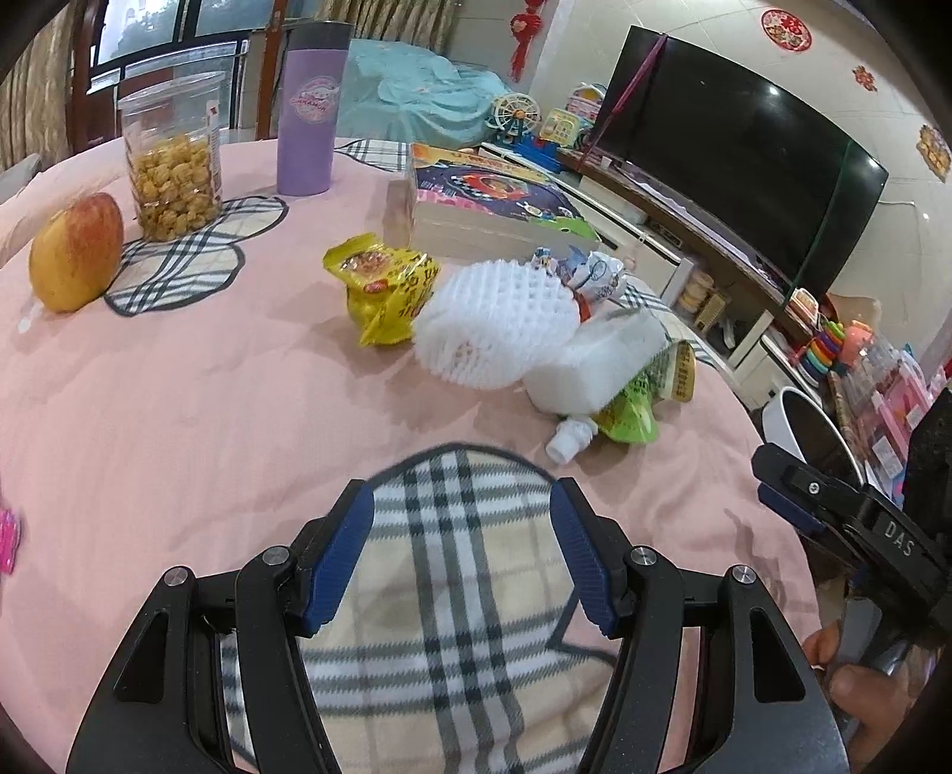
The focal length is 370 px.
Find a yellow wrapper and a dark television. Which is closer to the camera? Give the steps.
Yellow wrapper: at (388, 283), depth ≈ 18.1 cm
Dark television: at (708, 127), depth ≈ 87.7 cm
Depths: 18.1 < 87.7
Answer: yellow wrapper
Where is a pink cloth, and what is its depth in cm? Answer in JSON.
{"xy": [190, 436], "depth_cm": 13.6}
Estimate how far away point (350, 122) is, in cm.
146.3
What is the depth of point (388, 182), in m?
0.380
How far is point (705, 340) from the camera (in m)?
1.149
